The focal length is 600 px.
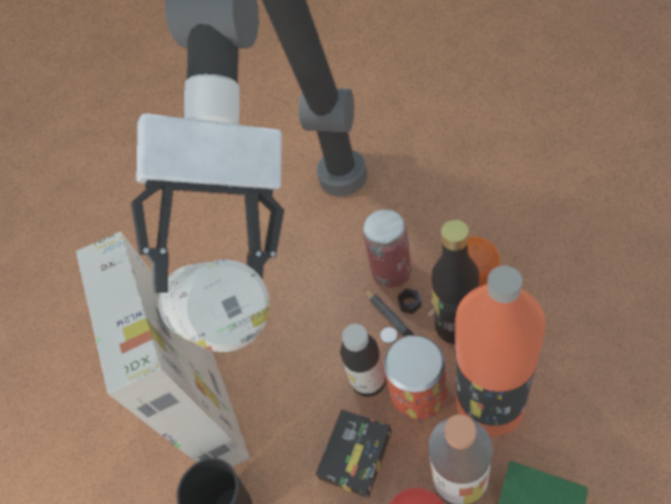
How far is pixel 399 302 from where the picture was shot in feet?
2.878

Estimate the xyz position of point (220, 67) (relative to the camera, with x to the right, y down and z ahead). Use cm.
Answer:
(-11.1, -17.7, 58.3)

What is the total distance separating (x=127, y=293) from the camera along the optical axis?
24.35 inches

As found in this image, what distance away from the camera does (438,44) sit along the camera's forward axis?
122.0 cm

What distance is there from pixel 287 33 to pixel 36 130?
2.569ft

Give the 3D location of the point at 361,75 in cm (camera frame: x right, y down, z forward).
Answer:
(5.2, -35.4, 120.5)

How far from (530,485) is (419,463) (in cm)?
13.9

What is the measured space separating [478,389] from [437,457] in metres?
0.087

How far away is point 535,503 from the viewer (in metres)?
0.677

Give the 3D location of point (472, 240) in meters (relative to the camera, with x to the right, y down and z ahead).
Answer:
(0.197, -0.017, 0.859)

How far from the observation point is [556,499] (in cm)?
67.5

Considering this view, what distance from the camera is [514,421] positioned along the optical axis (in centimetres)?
73.5

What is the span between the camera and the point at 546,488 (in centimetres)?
68.3

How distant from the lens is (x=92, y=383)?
0.908m

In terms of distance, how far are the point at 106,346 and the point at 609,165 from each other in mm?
810

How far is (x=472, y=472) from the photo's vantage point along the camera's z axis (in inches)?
23.99
